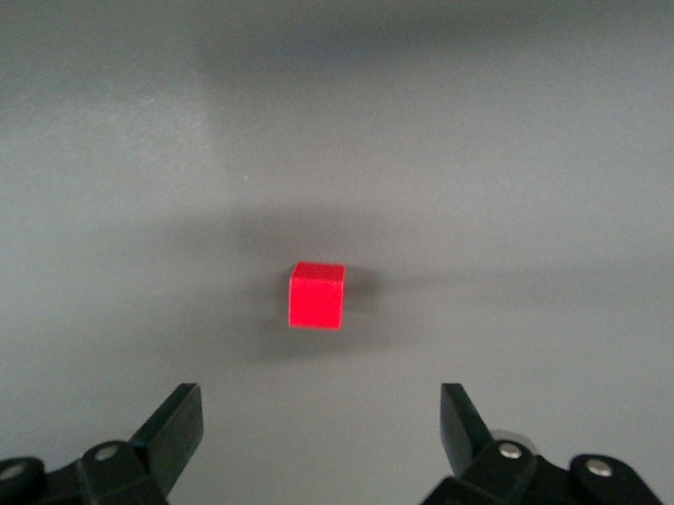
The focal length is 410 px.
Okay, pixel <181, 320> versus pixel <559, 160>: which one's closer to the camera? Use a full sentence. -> Between pixel <181, 320> and pixel <559, 160>, the one closer to the camera is pixel <559, 160>.
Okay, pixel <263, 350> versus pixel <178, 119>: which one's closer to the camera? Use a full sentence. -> Between pixel <263, 350> and pixel <178, 119>, the one closer to the camera is pixel <178, 119>.
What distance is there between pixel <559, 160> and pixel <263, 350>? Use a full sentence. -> The vector from pixel <559, 160> to pixel <263, 350> has a length of 25.6 cm.
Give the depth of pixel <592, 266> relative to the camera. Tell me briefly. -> The image puts pixel <592, 266> at a depth of 29.4 cm.
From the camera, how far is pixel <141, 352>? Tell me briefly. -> The camera sees pixel <141, 352> at a depth of 32.7 cm.
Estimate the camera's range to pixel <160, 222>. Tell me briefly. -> The camera sees pixel <160, 222> at a depth of 29.6 cm.
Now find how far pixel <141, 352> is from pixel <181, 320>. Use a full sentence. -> Measured point to point, pixel <181, 320> and pixel <141, 352> are 4.7 cm apart.
